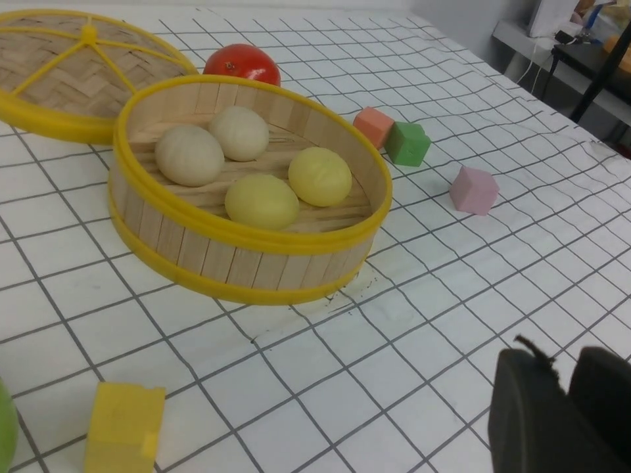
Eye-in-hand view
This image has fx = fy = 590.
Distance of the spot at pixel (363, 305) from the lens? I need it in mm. About 469 mm.
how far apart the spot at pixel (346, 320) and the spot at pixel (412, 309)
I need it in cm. About 6.0 cm.
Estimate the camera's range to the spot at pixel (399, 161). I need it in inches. About 25.0 in.
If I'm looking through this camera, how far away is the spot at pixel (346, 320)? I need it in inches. About 17.9 in.
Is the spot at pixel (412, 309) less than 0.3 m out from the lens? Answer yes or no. No.
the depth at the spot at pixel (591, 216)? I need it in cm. About 68.6 cm.
